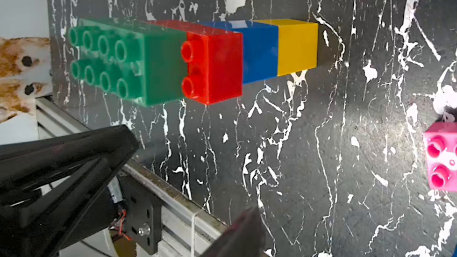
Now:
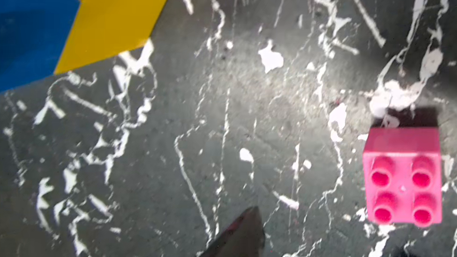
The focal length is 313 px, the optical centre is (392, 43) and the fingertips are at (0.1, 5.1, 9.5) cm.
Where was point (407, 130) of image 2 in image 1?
out of view
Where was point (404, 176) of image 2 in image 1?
[451, 150]
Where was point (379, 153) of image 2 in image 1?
[434, 133]
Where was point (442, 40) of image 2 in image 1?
out of view
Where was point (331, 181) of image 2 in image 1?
[409, 164]
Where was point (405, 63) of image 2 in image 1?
[455, 72]
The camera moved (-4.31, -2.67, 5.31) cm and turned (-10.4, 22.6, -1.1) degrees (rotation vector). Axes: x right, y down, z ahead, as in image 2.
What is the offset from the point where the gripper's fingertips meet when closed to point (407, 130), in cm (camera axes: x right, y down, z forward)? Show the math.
In image 1: out of view, so can't triangulate
Depth: about 14.0 cm
Right of the camera: about 0.7 cm
Down from the camera: about 3.6 cm
Offset = (right, down, depth) - fingertips = (0.7, 3.6, 14.0) - (0.1, 5.1, 9.5) = (0.6, -1.5, 4.5) cm
Between the fingers? no
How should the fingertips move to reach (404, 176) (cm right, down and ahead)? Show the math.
In image 1: (451, 150)
Lens distortion: small
With the camera's turn undone = (451, 150) rotated by (10.4, -22.6, 1.1) degrees = (324, 89)
Disparity in y = 89 - 176 = -87 px
Pixels from centre = 89 - 43 = 46 px
Depth = (focal length * move down - pixels from centre * move ahead) / disparity = (313 * (-2.67) - 46 * 5.31) / (-87) = (-835.71 - 244.26) / (-87) = -1079.97 / (-87) = 12.4 cm
Right of the camera: about 0.5 cm
Down from the camera: about 4.9 cm
Offset = (right, down, depth) - fingertips = (0.5, 4.9, 12.4) - (0.1, 5.1, 9.5) = (0.4, -0.2, 2.9) cm
Between the fingers? no
